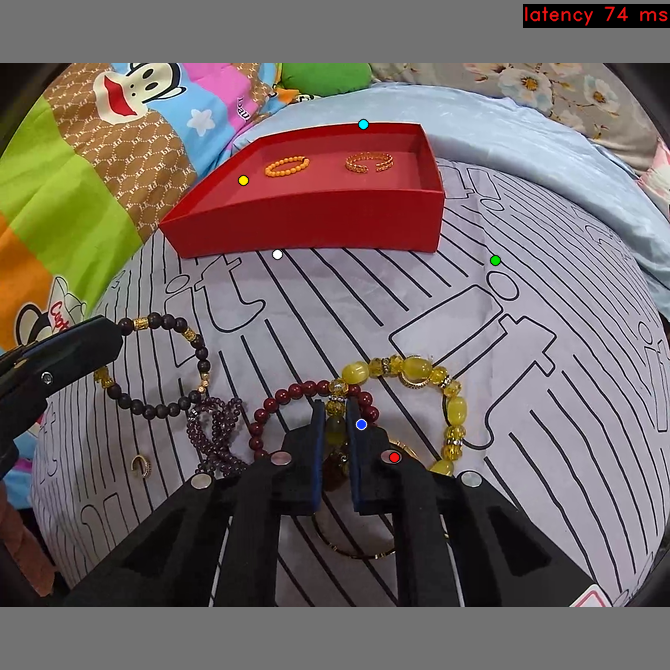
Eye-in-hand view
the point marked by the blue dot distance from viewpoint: 9.8 cm.
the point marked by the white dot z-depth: 19.4 cm.
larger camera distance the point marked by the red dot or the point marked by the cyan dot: The point marked by the cyan dot.
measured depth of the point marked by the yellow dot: 28.7 cm.
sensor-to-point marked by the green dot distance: 16.0 cm.
